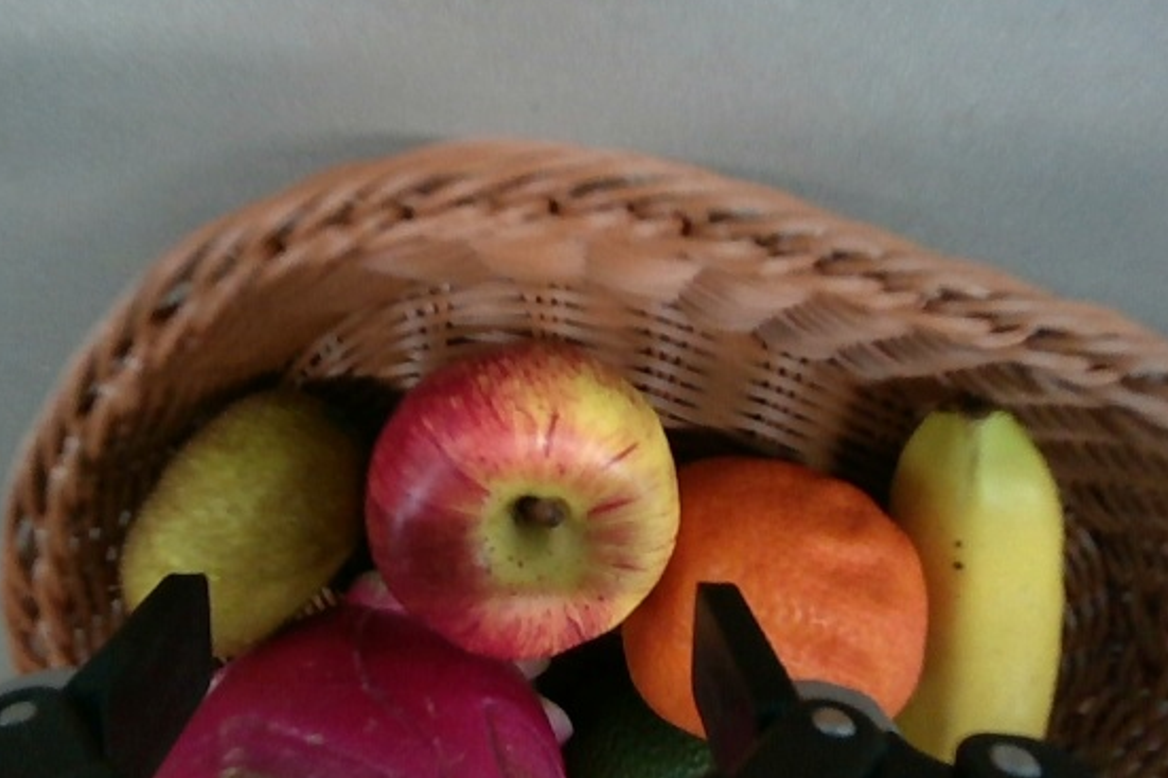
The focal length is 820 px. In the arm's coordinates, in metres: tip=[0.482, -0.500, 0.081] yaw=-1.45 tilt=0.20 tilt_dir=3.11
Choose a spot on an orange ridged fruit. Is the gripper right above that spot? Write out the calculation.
Orange ridged fruit: pixel (785, 586)
Where the gripper would land: (457, 600)
Offset right in the picture ~ 0.073 m
Offset up in the picture ~ -0.007 m
Picture right, in the arm's axes = (cos(yaw), sin(yaw)) = (cos(-1.45), sin(-1.45)) = (0.121, -0.993)
Picture up, in the arm's axes = (-sin(yaw), cos(yaw)) = (0.993, 0.121)
Move = offset right * picture right + offset up * picture up = 0.073 * (0.121, -0.993) + (-0.007) * (0.993, 0.121) = (0.002, -0.073) m
Target = tip + move = (0.482, -0.500) + (0.002, -0.073) = (0.484, -0.573) m
Length of the move = sqrt(0.002**2 + (-0.073)**2) = 0.073 m
Lined up (within 0.02 m)? 0.073 >= 0.02, so no
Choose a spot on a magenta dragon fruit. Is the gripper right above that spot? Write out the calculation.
Magenta dragon fruit: pixel (361, 723)
Where the gripper would land: (457, 600)
Offset right in the picture ~ -0.021 m
Offset up in the picture ~ -0.025 m
Picture right, in the arm's axes = (cos(yaw), sin(yaw)) = (cos(-1.45), sin(-1.45)) = (0.121, -0.993)
Picture up, in the arm's axes = (-sin(yaw), cos(yaw)) = (0.993, 0.121)
Move = offset right * picture right + offset up * picture up = -0.021 * (0.121, -0.993) + (-0.025) * (0.993, 0.121) = (-0.027, 0.018) m
Target = tip + move = (0.482, -0.500) + (-0.027, 0.018) = (0.455, -0.482) m
Length of the move = sqrt((-0.027)**2 + 0.018**2) = 0.032 m
Lined up (within 0.02 m)? 0.032 >= 0.02, so no
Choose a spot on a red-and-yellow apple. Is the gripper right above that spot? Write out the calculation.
Red-and-yellow apple: pixel (520, 499)
Where the gripper would land: (457, 600)
Offset right in the picture ~ 0.014 m
Offset up in the picture ~ 0.021 m
Picture right, in the arm's axes = (cos(yaw), sin(yaw)) = (cos(-1.45), sin(-1.45)) = (0.121, -0.993)
Picture up, in the arm's axes = (-sin(yaw), cos(yaw)) = (0.993, 0.121)
Move = offset right * picture right + offset up * picture up = 0.014 * (0.121, -0.993) + 0.021 * (0.993, 0.121) = (0.023, -0.011) m
Target = tip + move = (0.482, -0.500) + (0.023, -0.011) = (0.505, -0.511) m
Length of the move = sqrt(0.023**2 + (-0.011)**2) = 0.025 m
Lined up (within 0.02 m)? 0.025 >= 0.02, so no
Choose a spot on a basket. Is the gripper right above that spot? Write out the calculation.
Basket: pixel (668, 234)
Where the gripper would land: (457, 600)
Offset right in the picture ~ 0.043 m
Offset up in the picture ~ 0.075 m
Picture right, in the arm's axes = (cos(yaw), sin(yaw)) = (cos(-1.45), sin(-1.45)) = (0.121, -0.993)
Picture up, in the arm's axes = (-sin(yaw), cos(yaw)) = (0.993, 0.121)
Move = offset right * picture right + offset up * picture up = 0.043 * (0.121, -0.993) + 0.075 * (0.993, 0.121) = (0.080, -0.034) m
Target = tip + move = (0.482, -0.500) + (0.080, -0.034) = (0.562, -0.534) m
Length of the move = sqrt(0.080**2 + (-0.034)**2) = 0.087 m
Lined up (within 0.02 m)? 0.087 >= 0.02, so no
